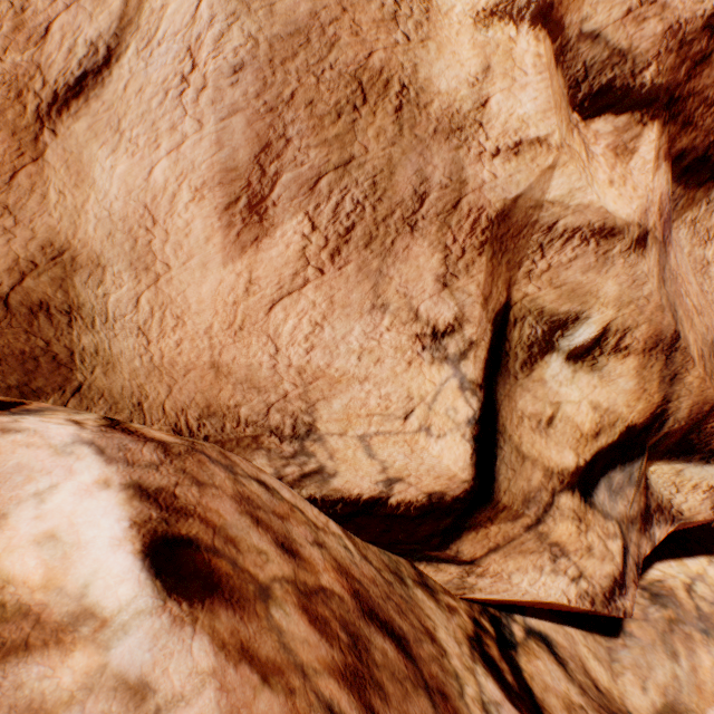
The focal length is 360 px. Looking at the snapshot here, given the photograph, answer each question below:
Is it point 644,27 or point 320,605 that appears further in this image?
point 644,27

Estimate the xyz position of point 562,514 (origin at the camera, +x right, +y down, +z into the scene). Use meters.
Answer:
(1.97, 1.51, 3.42)

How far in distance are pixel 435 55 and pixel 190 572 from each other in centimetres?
366

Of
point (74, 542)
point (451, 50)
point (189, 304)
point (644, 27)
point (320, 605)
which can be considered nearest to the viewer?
point (74, 542)

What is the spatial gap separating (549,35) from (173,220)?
331 cm

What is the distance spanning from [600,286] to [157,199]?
363 cm

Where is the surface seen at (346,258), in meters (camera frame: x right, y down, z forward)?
(-0.07, -0.69, 2.49)

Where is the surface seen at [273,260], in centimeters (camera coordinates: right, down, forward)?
(-56, -65, 242)

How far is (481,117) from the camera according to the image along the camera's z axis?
276 centimetres

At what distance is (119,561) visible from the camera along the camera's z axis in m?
1.77

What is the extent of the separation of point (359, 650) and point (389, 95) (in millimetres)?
3557

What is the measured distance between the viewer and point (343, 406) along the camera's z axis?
104 inches

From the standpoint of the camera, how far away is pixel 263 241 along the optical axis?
7.89 ft

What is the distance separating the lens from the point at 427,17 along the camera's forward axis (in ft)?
8.48

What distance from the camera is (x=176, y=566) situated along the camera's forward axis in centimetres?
180

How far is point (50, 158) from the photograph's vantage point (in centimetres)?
232

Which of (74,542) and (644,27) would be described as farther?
(644,27)

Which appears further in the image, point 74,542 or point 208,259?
point 208,259

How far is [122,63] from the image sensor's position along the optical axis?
2.13m

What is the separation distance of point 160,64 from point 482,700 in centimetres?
475

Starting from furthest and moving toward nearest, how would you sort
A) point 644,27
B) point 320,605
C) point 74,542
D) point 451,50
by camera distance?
point 644,27 > point 451,50 > point 320,605 > point 74,542

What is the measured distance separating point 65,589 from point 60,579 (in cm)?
6

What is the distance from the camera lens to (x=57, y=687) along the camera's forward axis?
4.30 feet
